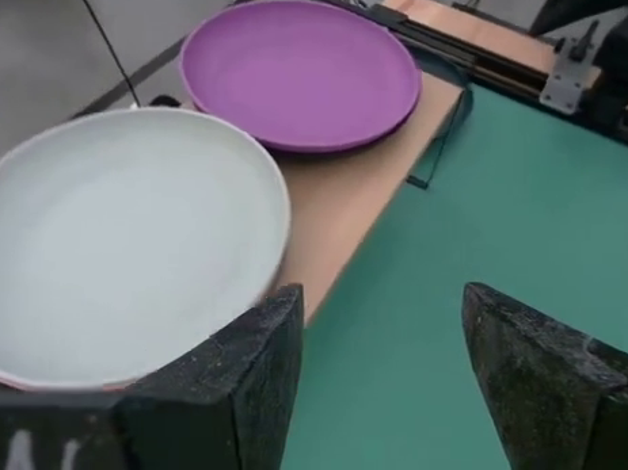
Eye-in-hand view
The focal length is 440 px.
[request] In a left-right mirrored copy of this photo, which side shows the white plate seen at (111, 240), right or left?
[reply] Right
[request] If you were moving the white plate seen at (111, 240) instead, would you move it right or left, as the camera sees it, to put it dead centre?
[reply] Right
